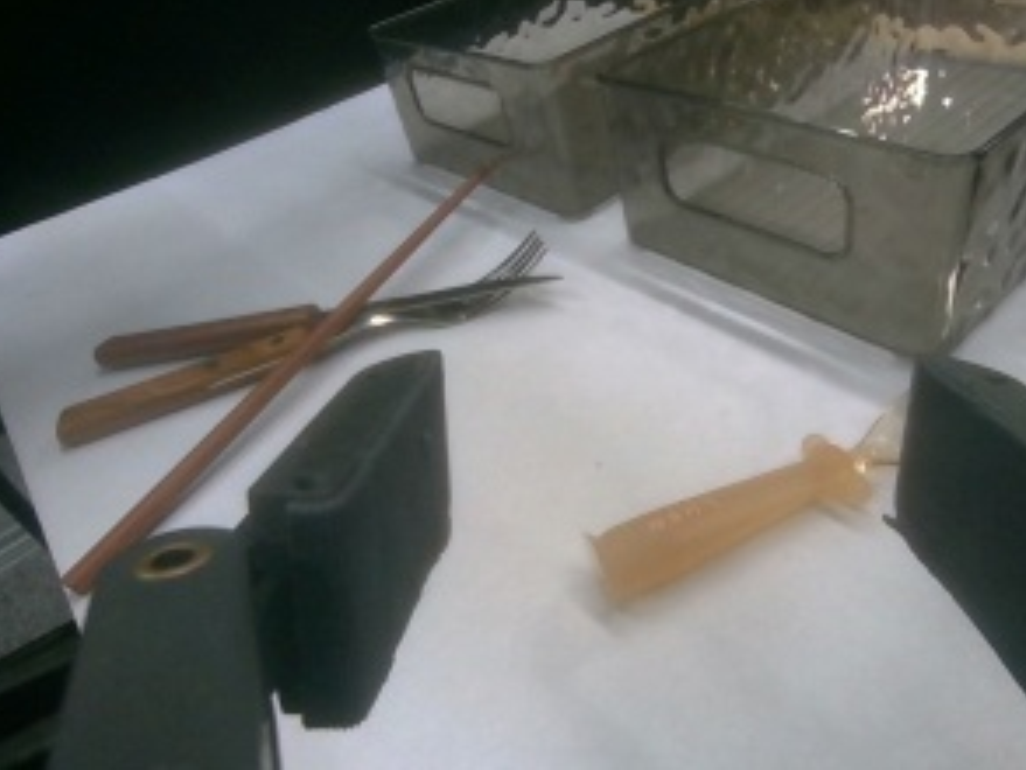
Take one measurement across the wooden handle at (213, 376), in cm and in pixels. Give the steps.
Physical size ~ 9.4 cm
Opposite edges: (56, 432), (300, 346)
Size in the image = sqrt((300 - 56)**2 + (432 - 346)**2) = 259 px
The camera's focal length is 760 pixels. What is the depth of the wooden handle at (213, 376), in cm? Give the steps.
Distance = focal length * physical size / size in the image = 760 * 9.4 / 259 = 27.6 cm
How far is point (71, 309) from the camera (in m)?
0.376
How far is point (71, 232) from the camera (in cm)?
44.4
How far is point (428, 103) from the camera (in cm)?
40.3
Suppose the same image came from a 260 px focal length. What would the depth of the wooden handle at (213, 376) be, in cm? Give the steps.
Distance = focal length * physical size / size in the image = 260 * 9.4 / 259 = 9.4 cm
